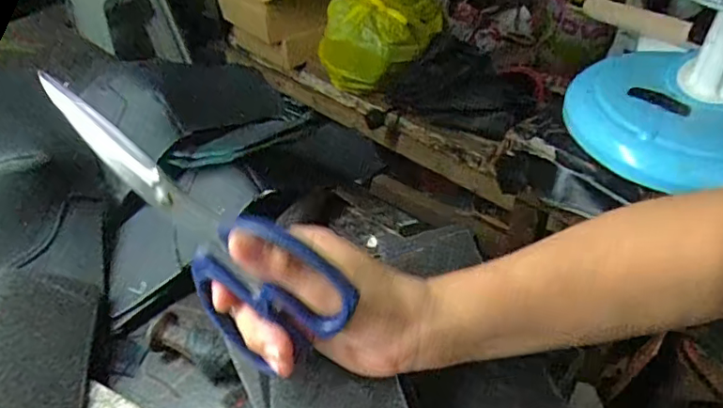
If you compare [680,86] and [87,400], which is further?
[680,86]

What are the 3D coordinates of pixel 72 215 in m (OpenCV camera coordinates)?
(-0.229, 0.009, 0.436)

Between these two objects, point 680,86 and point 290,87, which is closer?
point 680,86

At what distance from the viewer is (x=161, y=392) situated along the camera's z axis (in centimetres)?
37.6

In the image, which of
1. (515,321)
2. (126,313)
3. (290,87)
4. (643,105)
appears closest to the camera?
(515,321)

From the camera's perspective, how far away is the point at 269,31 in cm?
124.8

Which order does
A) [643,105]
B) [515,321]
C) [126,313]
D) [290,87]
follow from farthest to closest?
1. [290,87]
2. [643,105]
3. [126,313]
4. [515,321]

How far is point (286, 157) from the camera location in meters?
0.49

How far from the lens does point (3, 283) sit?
38.4 centimetres

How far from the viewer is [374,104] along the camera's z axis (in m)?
1.20

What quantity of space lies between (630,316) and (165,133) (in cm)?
37.4

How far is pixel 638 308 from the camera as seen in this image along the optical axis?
31.2 centimetres

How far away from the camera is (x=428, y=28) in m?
1.18

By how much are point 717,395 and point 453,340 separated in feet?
2.44

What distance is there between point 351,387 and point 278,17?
106.5 cm

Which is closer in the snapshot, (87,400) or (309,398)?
(309,398)

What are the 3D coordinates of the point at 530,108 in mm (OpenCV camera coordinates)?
(308, -174, 1003)

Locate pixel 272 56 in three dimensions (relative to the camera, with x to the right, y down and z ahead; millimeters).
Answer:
(-219, -362, 1352)

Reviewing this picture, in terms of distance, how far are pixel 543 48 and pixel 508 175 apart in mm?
1387

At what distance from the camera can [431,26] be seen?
119.7cm

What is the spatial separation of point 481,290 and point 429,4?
1.11m

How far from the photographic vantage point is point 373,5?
110.8 cm

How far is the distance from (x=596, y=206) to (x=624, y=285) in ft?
1.25
